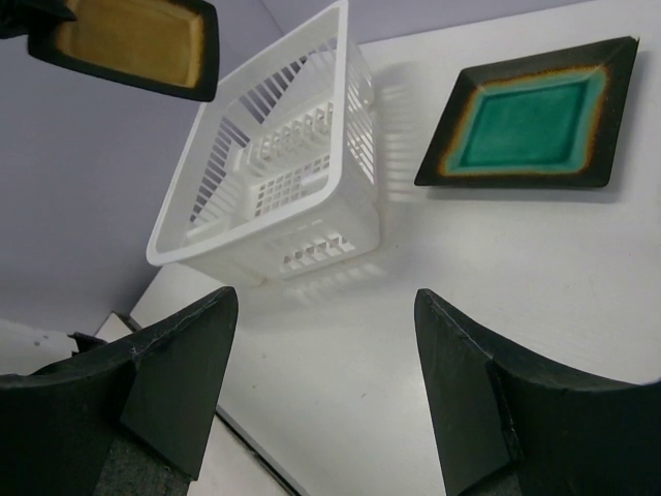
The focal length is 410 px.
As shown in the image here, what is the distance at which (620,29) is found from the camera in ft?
1.580

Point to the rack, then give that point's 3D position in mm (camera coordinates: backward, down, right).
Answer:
[270, 176], at (-738, -125, -127)

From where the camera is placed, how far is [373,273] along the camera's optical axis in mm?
499

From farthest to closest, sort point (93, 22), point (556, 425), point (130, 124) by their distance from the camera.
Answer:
point (130, 124), point (93, 22), point (556, 425)

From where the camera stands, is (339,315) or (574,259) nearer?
(574,259)

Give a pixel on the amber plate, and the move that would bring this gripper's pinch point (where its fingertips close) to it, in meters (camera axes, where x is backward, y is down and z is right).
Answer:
(129, 42), offset (-0.318, -0.255, -0.239)

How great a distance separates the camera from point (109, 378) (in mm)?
69

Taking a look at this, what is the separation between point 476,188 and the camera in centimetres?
47.7

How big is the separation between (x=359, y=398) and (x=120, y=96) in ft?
2.231

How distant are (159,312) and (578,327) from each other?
657 mm

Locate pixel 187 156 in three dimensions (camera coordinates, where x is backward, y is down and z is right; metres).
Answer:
(-0.659, -0.144, -0.249)

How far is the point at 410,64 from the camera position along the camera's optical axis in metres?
0.689

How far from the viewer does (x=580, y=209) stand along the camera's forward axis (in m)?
0.395

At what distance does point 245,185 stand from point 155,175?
20.7cm

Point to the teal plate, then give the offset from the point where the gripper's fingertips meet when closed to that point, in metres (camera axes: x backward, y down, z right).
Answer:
[532, 128], offset (-0.315, -0.153, 0.228)

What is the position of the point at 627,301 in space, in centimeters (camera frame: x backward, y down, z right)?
(-33.2, 4.6, 23.9)

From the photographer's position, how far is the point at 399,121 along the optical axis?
62.6cm

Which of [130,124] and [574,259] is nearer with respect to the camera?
[574,259]

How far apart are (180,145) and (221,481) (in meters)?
0.632

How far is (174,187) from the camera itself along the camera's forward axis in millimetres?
621
